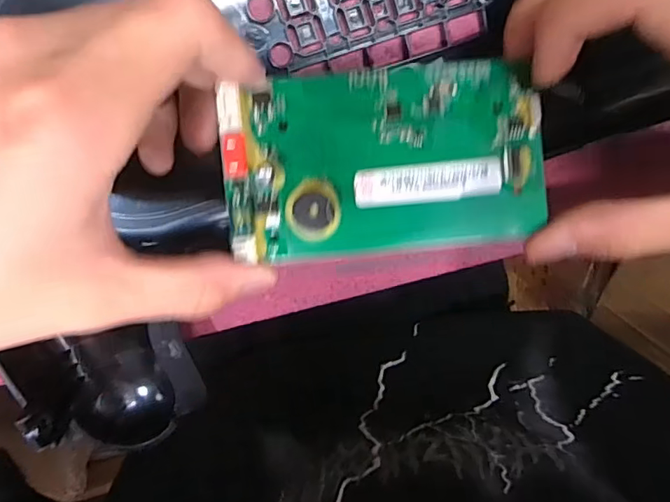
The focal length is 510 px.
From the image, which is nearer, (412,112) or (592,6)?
(592,6)

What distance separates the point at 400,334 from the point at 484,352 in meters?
0.065

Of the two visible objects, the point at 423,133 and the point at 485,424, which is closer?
the point at 423,133

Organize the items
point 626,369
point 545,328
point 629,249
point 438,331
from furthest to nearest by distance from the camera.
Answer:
point 438,331 > point 545,328 > point 626,369 > point 629,249

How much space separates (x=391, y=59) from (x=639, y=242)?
112 mm

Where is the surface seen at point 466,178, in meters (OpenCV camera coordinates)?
(0.044, -0.024, 0.173)

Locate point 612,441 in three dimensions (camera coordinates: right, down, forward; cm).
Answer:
(15.5, 10.6, 28.7)

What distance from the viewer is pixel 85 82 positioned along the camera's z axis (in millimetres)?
114

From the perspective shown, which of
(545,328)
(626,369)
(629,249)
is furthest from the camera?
(545,328)

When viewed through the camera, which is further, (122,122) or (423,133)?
(423,133)

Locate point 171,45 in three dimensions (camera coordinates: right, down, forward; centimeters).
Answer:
(-4.0, -5.0, 12.5)

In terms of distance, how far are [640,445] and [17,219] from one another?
1.007ft

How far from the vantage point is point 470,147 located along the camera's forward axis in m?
0.174

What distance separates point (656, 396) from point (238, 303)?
23.8cm

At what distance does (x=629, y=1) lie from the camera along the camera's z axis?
133mm

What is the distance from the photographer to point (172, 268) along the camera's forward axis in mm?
150

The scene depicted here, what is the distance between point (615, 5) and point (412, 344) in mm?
292

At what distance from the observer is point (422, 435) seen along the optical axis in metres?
0.309

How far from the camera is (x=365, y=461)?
29.4 centimetres

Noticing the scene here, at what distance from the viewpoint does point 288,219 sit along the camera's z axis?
0.171 meters

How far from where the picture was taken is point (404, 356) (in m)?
0.387

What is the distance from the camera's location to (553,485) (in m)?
0.259

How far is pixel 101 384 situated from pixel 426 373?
0.750 ft
